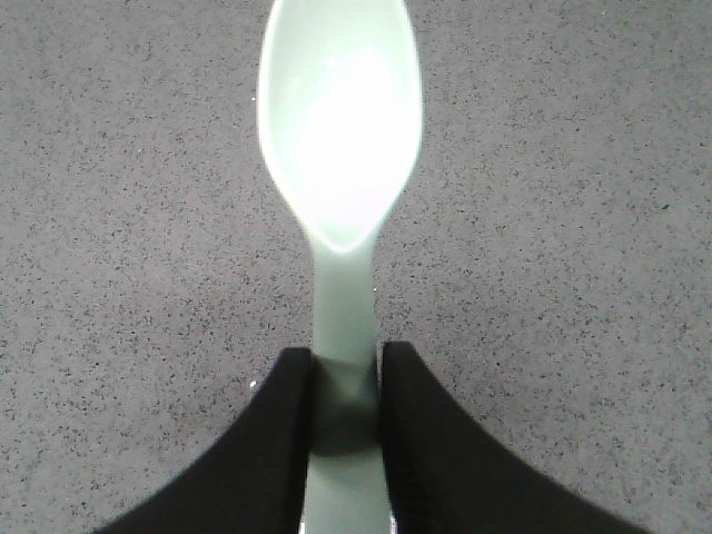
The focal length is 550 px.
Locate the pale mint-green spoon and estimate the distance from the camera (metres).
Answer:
(339, 145), 0.112 metres

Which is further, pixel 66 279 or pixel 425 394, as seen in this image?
pixel 66 279

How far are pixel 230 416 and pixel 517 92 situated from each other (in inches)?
13.42

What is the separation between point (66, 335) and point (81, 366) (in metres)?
0.026

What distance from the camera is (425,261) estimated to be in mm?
408

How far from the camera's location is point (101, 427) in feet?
1.198

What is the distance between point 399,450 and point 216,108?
409 mm

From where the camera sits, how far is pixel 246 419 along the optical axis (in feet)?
0.281

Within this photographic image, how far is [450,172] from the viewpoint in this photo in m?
0.435

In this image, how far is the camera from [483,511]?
0.062m

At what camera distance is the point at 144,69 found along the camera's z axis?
47.1 centimetres

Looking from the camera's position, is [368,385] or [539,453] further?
[539,453]

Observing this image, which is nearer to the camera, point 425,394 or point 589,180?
point 425,394

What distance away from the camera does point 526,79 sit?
46.7cm

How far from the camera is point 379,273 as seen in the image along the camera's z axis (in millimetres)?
404

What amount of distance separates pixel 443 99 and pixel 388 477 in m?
0.398

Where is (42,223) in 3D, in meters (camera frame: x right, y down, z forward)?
(-0.229, -0.014, 0.419)

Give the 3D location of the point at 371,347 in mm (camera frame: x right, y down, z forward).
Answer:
(6, 23, 117)

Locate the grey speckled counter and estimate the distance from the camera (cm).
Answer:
(579, 223), 41.9 cm
